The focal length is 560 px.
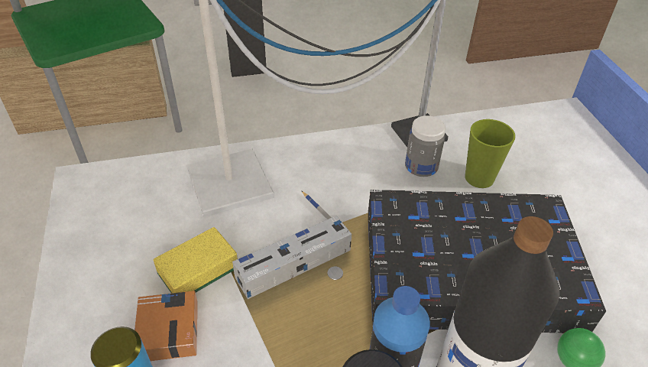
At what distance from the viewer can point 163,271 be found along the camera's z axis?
0.79 metres

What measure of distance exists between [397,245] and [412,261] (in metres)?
0.04

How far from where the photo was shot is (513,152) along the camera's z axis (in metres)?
1.04

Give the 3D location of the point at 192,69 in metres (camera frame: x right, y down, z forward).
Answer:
(-0.610, -0.532, 2.583)

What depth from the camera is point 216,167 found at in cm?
97.3

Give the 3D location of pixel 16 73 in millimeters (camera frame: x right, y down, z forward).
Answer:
(-1133, -407, 2045)

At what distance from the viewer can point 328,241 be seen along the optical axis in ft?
2.70

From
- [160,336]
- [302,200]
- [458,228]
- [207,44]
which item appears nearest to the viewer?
[160,336]

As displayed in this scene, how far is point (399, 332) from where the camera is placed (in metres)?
0.63

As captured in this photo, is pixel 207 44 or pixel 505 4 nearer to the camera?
pixel 207 44

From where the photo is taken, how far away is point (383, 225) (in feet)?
2.71

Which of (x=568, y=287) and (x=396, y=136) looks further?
(x=396, y=136)

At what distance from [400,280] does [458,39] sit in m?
2.31

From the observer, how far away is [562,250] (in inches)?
31.31

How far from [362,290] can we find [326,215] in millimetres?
151

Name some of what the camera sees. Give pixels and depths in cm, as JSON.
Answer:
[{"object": "ball", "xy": [581, 349], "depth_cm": 69.3}, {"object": "box", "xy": [168, 325], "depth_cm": 73.3}, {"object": "jar", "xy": [425, 146], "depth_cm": 93.0}, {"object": "bottle", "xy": [503, 301], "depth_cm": 51.3}]

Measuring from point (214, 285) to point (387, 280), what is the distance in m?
0.26

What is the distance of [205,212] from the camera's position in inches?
35.45
